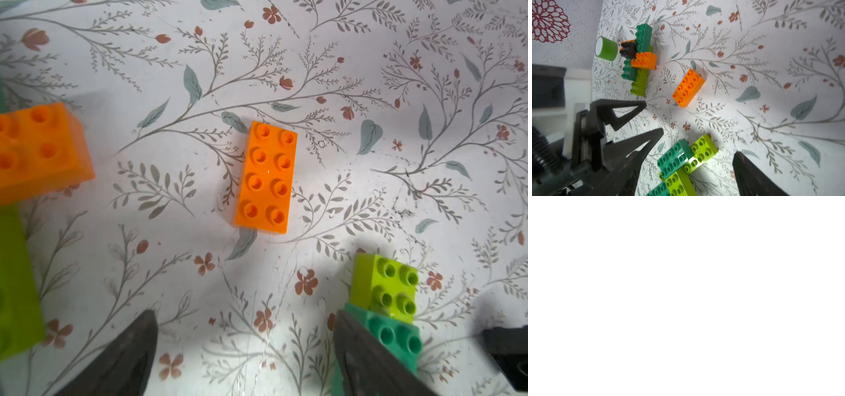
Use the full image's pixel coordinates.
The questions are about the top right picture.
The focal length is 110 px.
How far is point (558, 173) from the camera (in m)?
0.121
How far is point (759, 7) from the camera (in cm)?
16.8
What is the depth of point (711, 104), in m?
0.196
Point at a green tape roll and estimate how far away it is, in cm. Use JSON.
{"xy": [606, 48], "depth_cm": 33.7}
